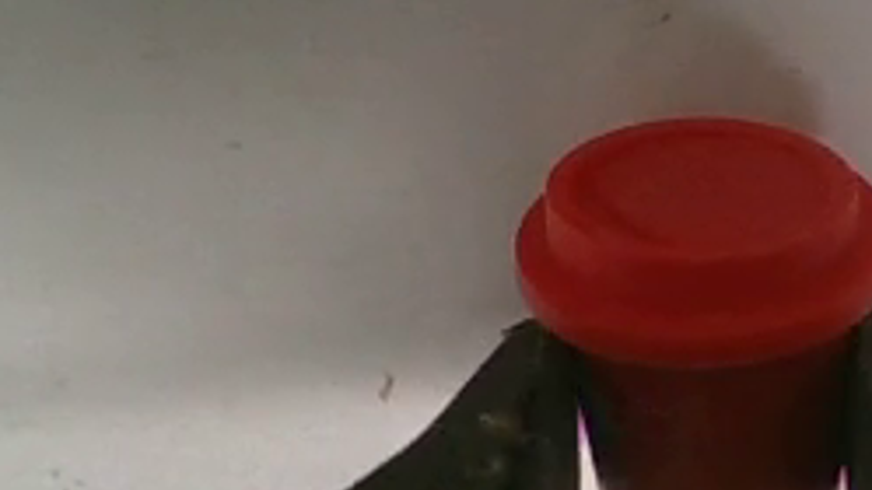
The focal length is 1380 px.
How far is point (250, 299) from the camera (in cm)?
16.1
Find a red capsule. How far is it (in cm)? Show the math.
Location: (709, 253)
Edge pixels: (536, 316), (842, 388)
Span in pixels = √((842 - 536)² + (388 - 316)²) = 314 px
True span ≈ 2.9 cm
Distance = focal length × true span / span in pixels = 1380 × 2.9 / 314 = 12.7 cm
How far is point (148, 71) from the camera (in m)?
0.153
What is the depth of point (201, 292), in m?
0.161
